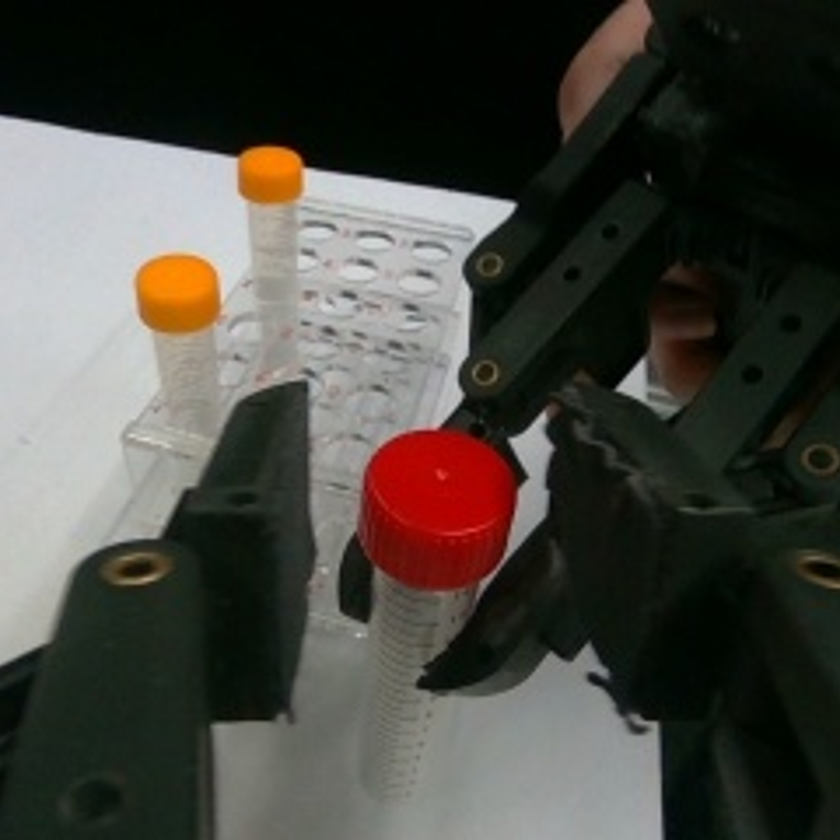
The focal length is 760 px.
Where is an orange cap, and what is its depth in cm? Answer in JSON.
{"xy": [176, 274], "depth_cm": 19.3}
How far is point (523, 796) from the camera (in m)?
0.221
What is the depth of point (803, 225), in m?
0.127
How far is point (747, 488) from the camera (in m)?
0.115
